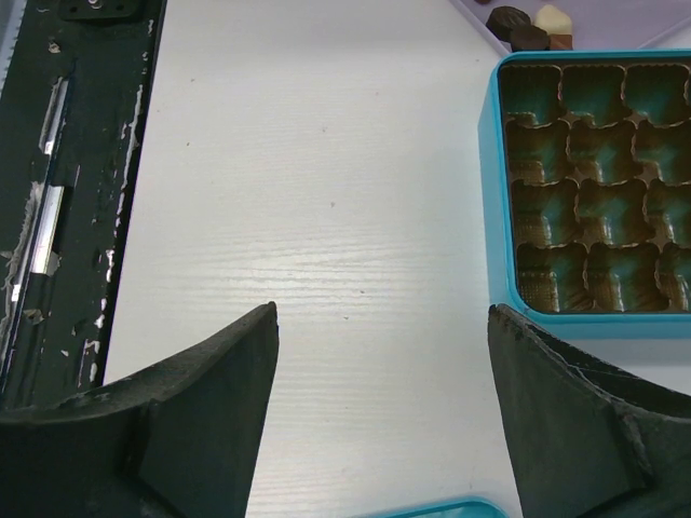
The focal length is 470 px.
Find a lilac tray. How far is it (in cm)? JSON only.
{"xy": [615, 24], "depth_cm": 38.4}
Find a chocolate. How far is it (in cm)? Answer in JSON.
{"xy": [530, 38], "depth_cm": 35.8}
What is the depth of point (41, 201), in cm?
34.6
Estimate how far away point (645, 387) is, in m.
0.08
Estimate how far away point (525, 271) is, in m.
0.31
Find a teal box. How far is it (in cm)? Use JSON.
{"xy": [656, 232], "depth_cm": 28.3}
